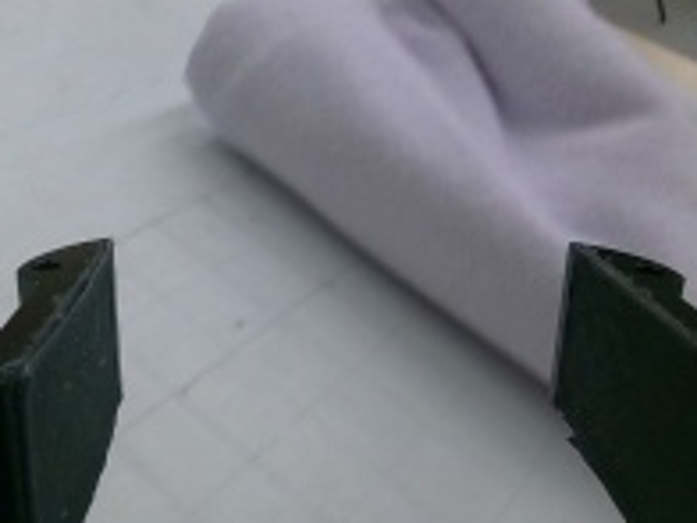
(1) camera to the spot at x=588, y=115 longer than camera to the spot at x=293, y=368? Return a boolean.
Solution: true
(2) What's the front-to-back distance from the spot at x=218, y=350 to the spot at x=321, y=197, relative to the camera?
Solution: 3.8cm
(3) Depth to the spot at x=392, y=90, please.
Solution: 22.0cm
